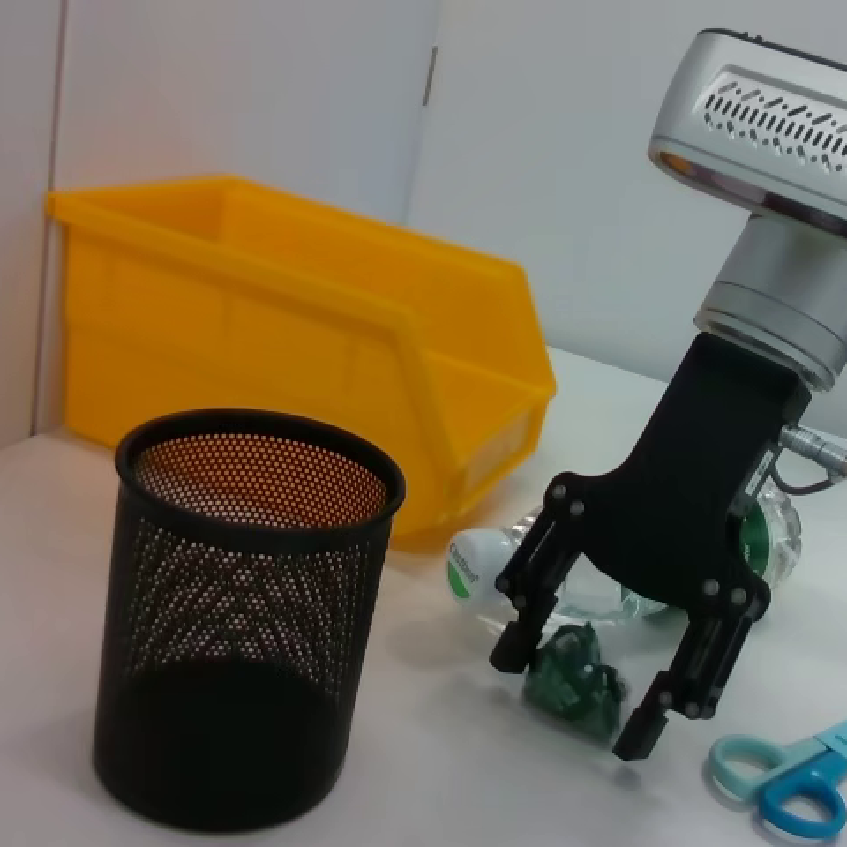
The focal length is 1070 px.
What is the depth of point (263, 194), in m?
0.60
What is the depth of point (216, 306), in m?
0.48
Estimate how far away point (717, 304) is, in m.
0.36
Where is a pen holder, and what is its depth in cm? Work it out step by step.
Pixel: (240, 618)
Endpoints: (106, 611), (368, 632)
Size in the image = sqrt((368 - 106)**2 + (632 - 611)**2) = 263 px
Real size ~ 7.5 cm
Distance from the camera = focal length * real size / size in the image = 1070 * 7.5 / 263 = 30.5 cm
